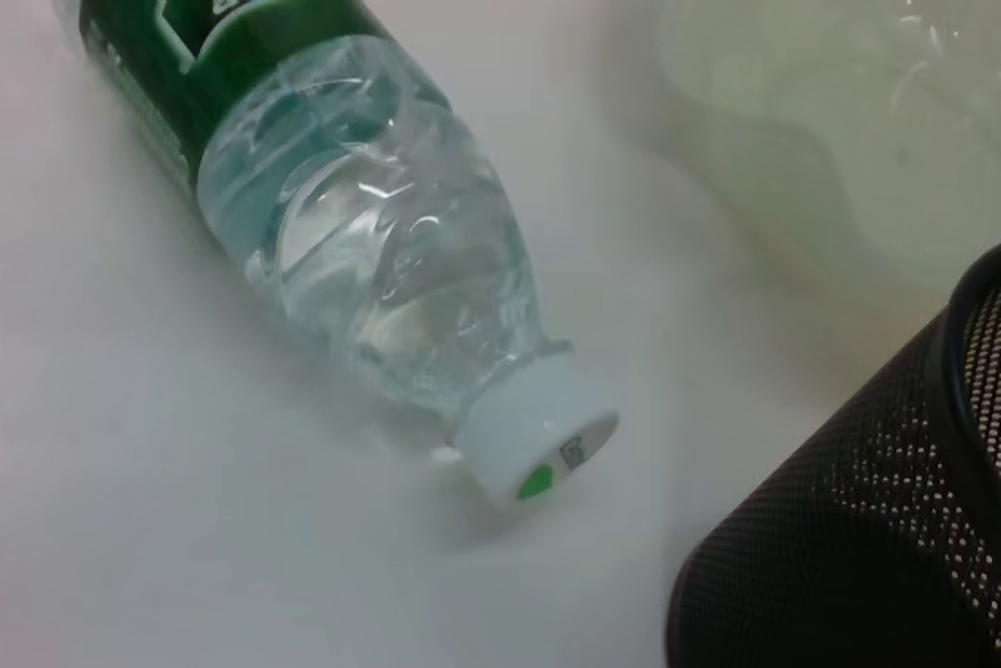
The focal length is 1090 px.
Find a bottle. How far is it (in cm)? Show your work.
Location: (327, 161)
Edge pixels: (251, 283), (465, 130)
Apparent size = √((465 − 251)² + (283 − 130)²) = 263 px
Real size ≈ 5.8 cm
Depth = focal length × real size ÷ apparent size = 1090 × 5.8 ÷ 263 = 24.0 cm
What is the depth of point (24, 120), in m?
0.28
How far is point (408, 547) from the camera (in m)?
0.24
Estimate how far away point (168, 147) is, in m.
0.24
